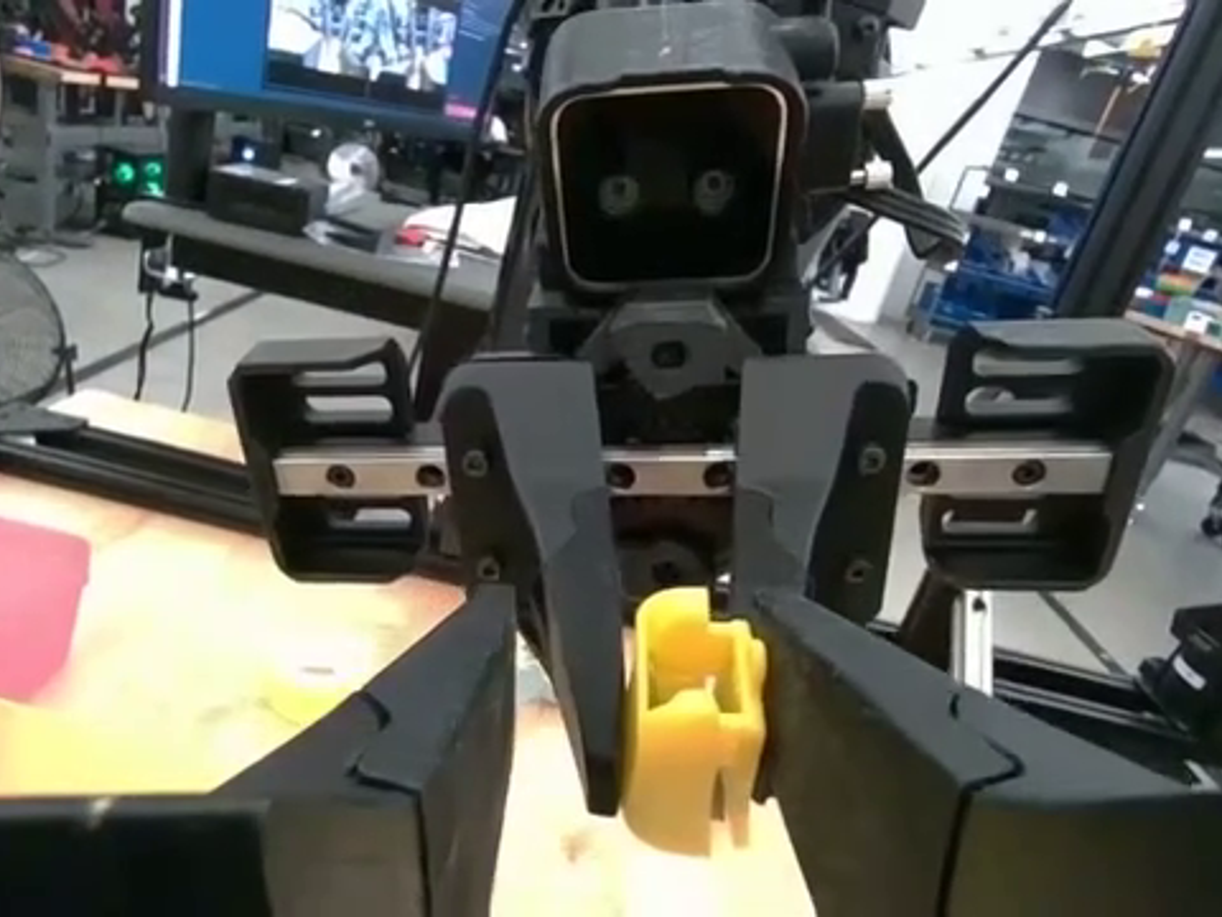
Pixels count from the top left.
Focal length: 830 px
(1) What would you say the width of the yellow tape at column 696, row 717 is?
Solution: 0.6 inches
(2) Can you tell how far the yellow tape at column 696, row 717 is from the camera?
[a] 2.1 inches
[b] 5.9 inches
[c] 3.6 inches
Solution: [c]
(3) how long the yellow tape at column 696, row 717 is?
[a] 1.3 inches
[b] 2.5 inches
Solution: [a]
